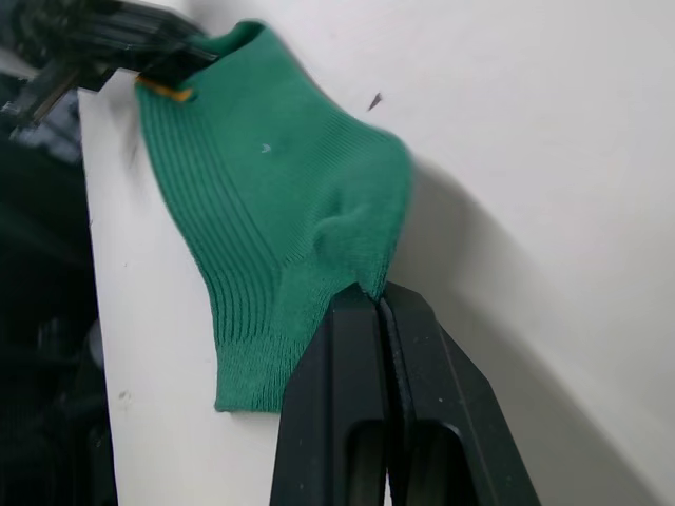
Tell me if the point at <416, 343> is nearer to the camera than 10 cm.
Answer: yep
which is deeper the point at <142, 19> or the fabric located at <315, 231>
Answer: Between the fabric located at <315, 231> and the point at <142, 19>, the one that lies farther from the camera is the point at <142, 19>.
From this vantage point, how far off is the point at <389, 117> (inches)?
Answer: The depth of the point at <389, 117> is 6 in.
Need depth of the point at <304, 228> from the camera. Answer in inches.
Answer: Along the camera's viewing axis, the point at <304, 228> is 5 in out.
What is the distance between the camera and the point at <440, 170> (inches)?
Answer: From where the picture was taken, the point at <440, 170> is about 5 in away.
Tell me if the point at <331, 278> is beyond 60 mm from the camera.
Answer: yep
